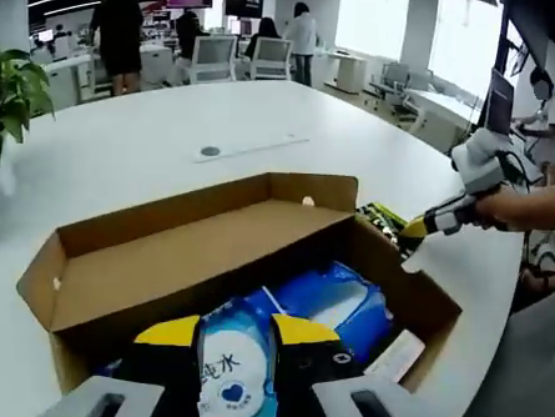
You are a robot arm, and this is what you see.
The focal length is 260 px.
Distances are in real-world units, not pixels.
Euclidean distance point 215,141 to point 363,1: 579.7 cm
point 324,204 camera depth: 30.7 cm
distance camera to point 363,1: 406.7 cm
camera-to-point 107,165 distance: 42.9 cm
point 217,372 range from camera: 16.6 cm
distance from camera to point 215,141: 55.2 cm
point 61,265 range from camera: 20.0 cm
